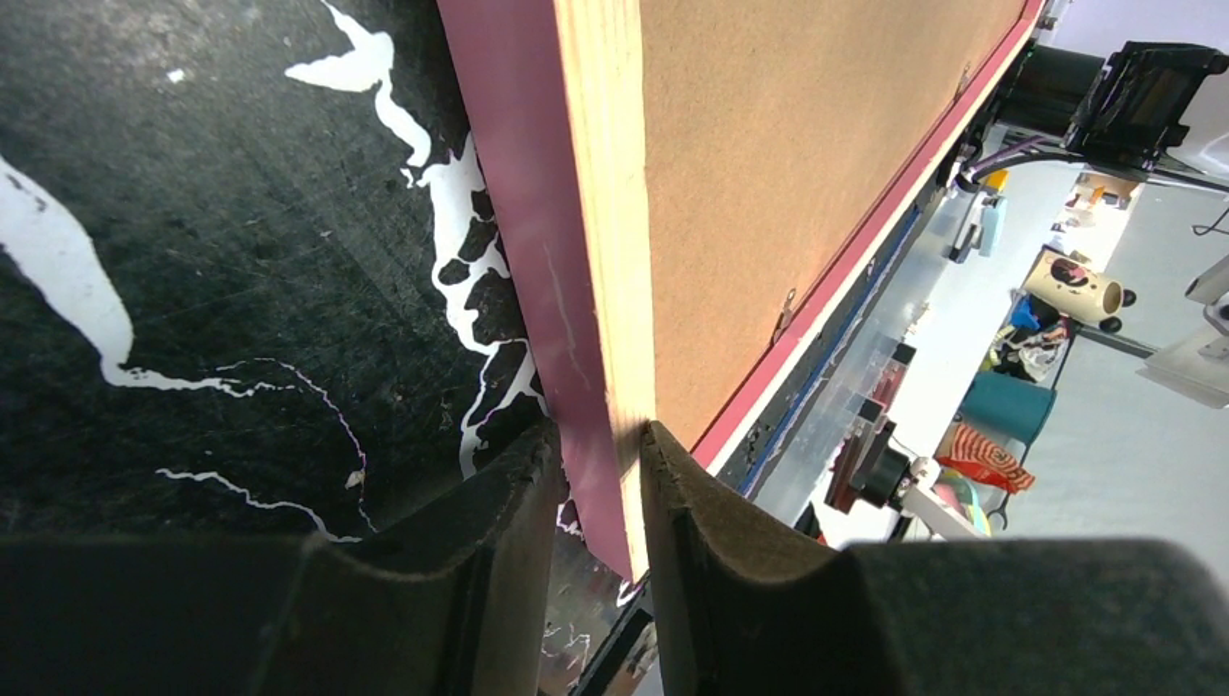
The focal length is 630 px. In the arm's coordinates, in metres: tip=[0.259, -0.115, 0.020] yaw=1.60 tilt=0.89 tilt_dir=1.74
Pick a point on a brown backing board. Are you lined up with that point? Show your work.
Brown backing board: pixel (800, 87)
Spot straight below the gripper: (593, 428)
Offset right in the image: about 0.093 m
Offset up in the image: about 0.052 m
Image right, in the arm's axes = (cos(yaw), sin(yaw)) = (cos(1.60), sin(1.60)) = (-0.029, 1.000)
Image up, in the arm's axes = (-sin(yaw), cos(yaw)) = (-1.000, -0.029)
Move = offset right * image right + offset up * image up = 0.093 * (-0.029, 1.000) + 0.052 * (-1.000, -0.029) = (-0.055, 0.091) m
Target = tip + move = (0.259, -0.115) + (-0.055, 0.091) = (0.204, -0.024) m
Distance to move = sqrt((-0.055)^2 + 0.091^2) = 0.106 m
Lined up (within 0.02 m)? 0.106 >= 0.02, so no
